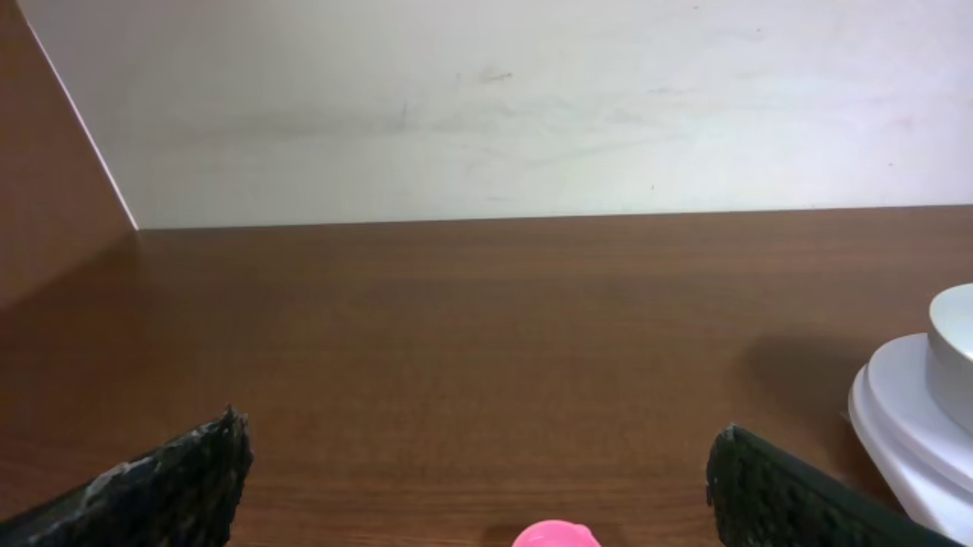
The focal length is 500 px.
<question>Is 0.7 m more than the distance from the fingertips to the white scale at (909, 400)?</question>
<answer>yes</answer>
